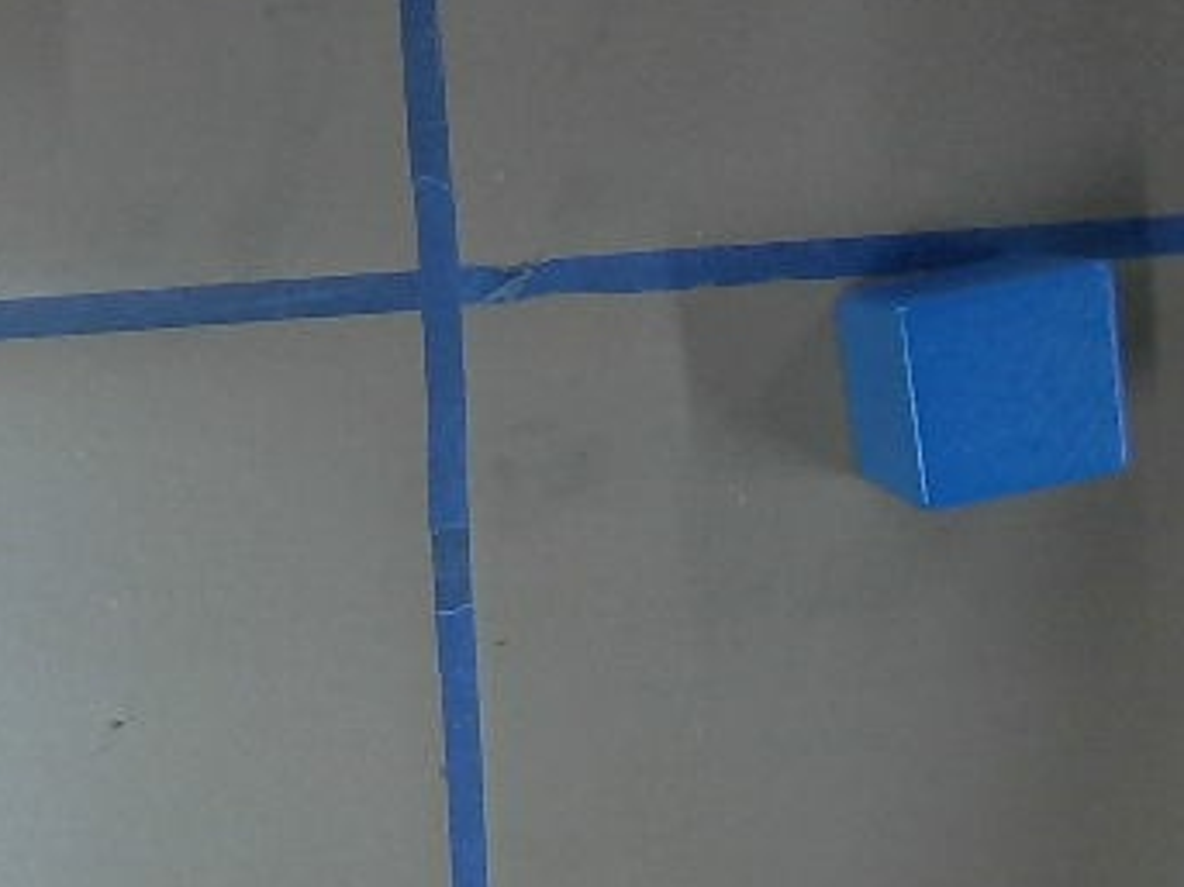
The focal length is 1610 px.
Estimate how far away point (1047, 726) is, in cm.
44.0
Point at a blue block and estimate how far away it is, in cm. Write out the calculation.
Position in the image: (982, 371)
Edges: (851, 399), (1118, 366)
Size in the image = √((1118 − 851)² + (399 − 366)²) = 269 px
Actual size ≈ 6.1 cm
Depth = focal length × actual size / size in the image = 1610 × 6.1 / 269 = 36.5 cm
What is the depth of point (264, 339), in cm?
40.9
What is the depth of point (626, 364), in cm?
41.2
